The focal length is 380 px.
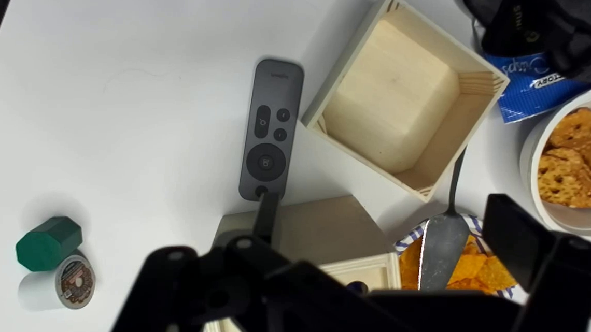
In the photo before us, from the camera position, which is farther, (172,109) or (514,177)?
(514,177)

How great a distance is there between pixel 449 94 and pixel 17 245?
0.426m

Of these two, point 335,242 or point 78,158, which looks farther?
point 78,158

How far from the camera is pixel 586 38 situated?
1.130ft

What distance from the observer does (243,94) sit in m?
0.370

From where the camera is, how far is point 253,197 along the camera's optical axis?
1.274ft

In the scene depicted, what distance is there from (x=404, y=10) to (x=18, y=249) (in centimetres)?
39.1

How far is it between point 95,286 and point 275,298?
14.86 inches

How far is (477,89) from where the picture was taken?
0.352 meters

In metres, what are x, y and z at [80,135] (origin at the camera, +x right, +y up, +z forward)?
(-0.203, 0.028, 0.366)

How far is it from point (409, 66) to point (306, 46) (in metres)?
0.104

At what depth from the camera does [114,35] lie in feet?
1.148

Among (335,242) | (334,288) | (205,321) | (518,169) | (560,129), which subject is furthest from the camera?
(518,169)

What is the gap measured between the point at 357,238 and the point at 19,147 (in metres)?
0.322

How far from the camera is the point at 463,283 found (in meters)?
0.418

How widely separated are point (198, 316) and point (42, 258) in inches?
12.00

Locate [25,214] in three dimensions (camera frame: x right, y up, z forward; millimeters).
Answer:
(-261, -47, 378)

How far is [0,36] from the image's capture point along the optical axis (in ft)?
1.128

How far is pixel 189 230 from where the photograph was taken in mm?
394

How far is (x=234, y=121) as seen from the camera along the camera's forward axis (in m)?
0.374

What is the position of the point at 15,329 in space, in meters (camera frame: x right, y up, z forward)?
(-0.287, -0.168, 0.403)

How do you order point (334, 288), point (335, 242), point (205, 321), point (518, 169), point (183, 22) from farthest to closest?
point (518, 169) → point (183, 22) → point (335, 242) → point (205, 321) → point (334, 288)
